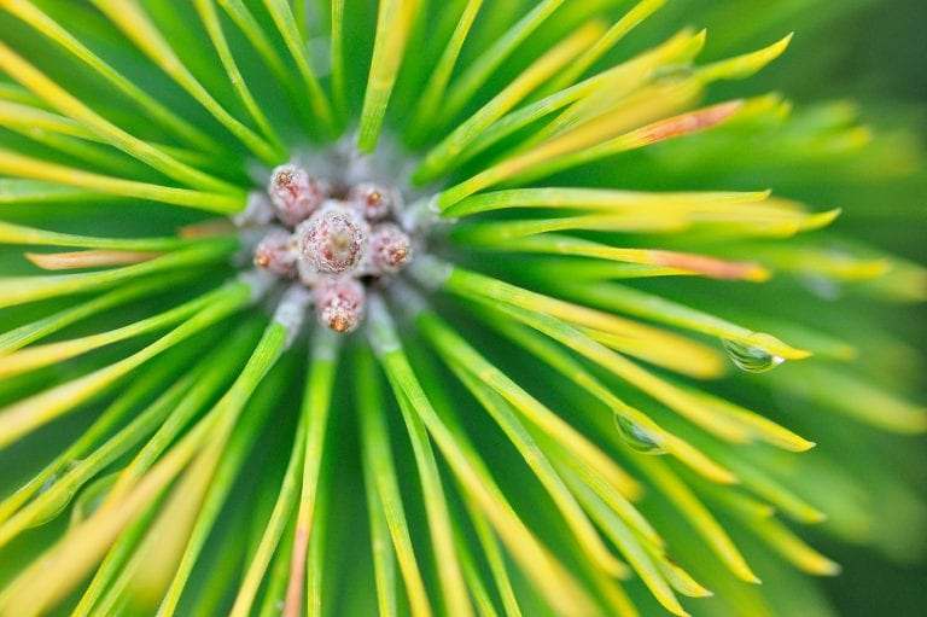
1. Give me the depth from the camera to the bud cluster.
About 0.129 m from the camera.
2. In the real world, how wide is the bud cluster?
The bud cluster: about 0.014 m.
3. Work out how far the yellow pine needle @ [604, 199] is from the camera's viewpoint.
The yellow pine needle @ [604, 199] sits about 0.113 m away.
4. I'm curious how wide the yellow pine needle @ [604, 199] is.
Around 0.002 m, I'd say.
